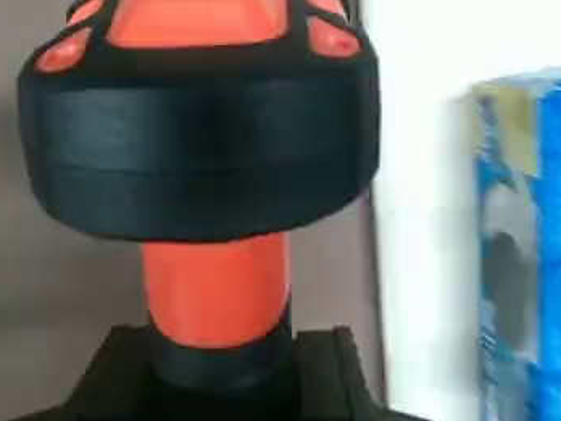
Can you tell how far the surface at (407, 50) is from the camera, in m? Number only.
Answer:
0.279
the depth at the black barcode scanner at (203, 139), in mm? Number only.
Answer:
79
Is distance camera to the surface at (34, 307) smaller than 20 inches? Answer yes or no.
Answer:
yes
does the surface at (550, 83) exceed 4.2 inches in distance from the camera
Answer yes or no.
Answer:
yes
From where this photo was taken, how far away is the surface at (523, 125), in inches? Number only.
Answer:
9.5
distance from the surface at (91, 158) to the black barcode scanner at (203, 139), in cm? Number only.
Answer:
1.6
